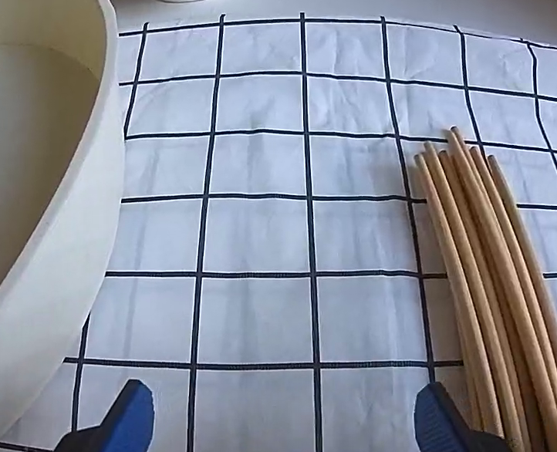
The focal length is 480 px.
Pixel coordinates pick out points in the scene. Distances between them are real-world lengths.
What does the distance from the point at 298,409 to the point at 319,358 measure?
21 mm

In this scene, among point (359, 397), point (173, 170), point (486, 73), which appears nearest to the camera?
point (359, 397)

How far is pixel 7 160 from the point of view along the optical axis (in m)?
0.197

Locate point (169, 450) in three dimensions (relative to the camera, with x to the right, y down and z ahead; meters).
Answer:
(-0.041, 0.081, 0.156)

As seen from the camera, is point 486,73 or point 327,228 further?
point 486,73

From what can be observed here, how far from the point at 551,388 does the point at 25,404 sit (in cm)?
20.0

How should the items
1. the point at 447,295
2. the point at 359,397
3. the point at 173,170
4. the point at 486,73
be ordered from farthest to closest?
the point at 486,73 > the point at 173,170 > the point at 447,295 > the point at 359,397

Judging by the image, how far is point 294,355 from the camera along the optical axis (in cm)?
17.6

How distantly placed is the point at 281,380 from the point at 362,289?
0.164 feet

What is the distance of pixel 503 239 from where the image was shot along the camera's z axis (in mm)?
197

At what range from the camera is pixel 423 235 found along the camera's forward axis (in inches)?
8.12

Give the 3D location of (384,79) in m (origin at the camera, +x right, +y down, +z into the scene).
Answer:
(0.059, -0.082, 0.251)

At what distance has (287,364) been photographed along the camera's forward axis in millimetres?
174

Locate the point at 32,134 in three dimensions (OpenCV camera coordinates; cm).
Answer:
(-11.9, -4.7, 20.6)

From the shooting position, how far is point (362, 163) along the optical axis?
0.226m

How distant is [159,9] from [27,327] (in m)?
0.262

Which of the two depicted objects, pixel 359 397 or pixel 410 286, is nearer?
pixel 359 397

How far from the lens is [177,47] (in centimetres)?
25.8

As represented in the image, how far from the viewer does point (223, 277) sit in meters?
0.194

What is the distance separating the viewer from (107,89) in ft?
0.456

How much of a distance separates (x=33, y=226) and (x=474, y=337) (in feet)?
0.609

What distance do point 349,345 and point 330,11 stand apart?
0.234 metres

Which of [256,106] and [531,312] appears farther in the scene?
[256,106]
